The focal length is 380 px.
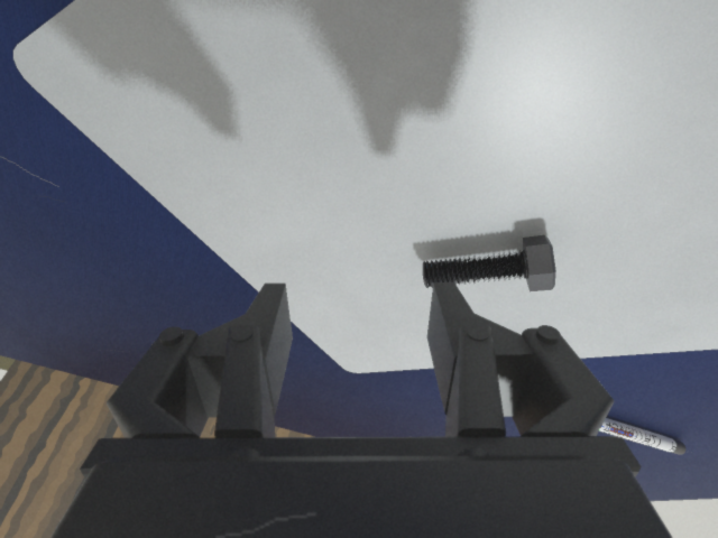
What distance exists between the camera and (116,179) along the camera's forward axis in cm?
15.5

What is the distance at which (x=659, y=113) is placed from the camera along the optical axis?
0.11 m

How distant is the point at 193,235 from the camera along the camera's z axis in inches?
6.99

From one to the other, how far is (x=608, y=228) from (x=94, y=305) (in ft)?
0.94

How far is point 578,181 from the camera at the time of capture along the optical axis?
127 mm

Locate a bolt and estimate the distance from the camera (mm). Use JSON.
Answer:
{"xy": [525, 263], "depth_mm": 144}

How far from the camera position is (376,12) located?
0.10m

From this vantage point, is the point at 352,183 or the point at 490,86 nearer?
the point at 490,86

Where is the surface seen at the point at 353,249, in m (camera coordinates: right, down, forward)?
(-0.002, -0.009, 0.170)

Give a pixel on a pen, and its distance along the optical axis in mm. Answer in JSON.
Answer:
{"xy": [643, 436], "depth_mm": 295}

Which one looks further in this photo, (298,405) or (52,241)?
(298,405)

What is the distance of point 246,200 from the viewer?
0.503ft

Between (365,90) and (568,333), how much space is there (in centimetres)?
16.7

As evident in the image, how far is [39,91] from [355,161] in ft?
0.35

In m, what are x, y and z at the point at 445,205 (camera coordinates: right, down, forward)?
(0.033, -0.024, 0.143)

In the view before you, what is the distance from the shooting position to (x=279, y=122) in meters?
0.12

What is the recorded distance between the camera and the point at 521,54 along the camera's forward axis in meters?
0.10

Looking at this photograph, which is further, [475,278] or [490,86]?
[475,278]

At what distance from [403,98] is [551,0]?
41 millimetres
